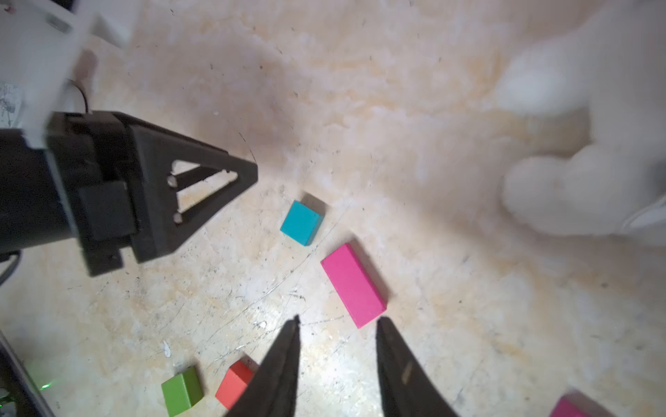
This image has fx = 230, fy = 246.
The camera is separated from the point at 141,188 by 12.7 cm.
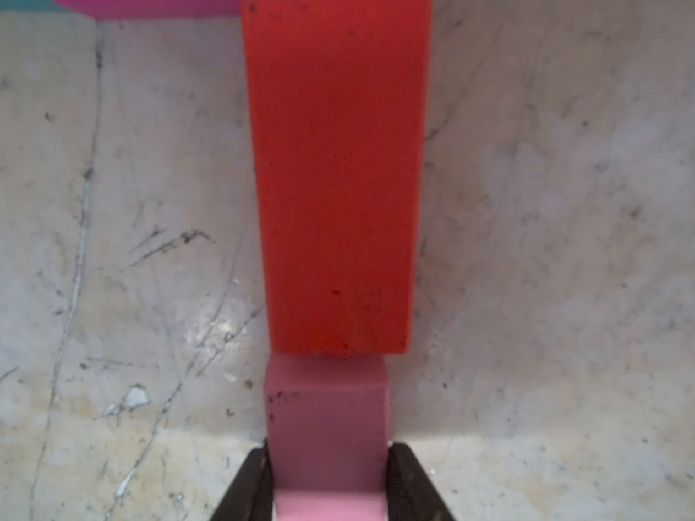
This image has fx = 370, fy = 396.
The camera is separated from the point at 537,312 by 9.6 cm.
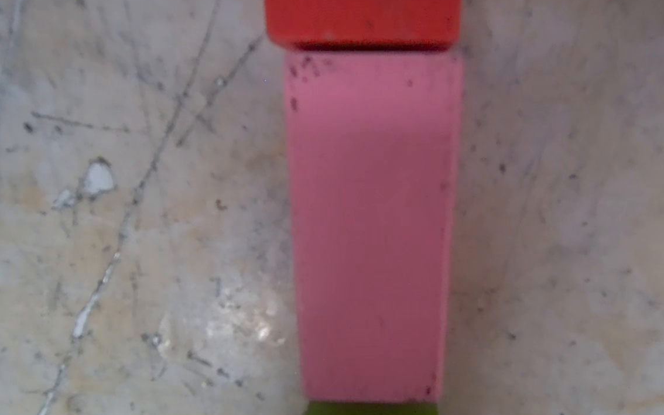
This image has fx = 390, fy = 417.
The camera is separated from the point at 612,95 by 7.5 cm.
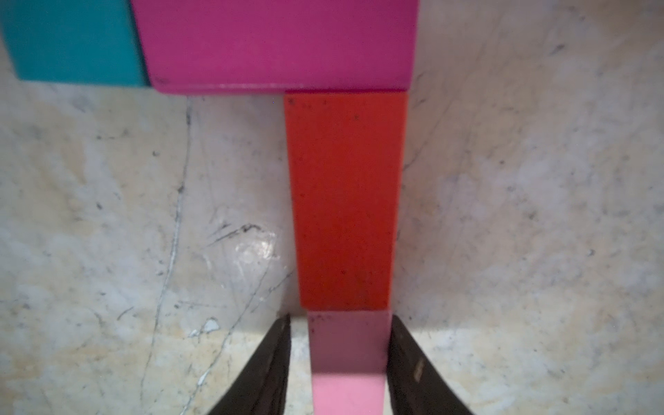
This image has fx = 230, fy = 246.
The camera is separated from the point at 603,112 by 7.1 cm.
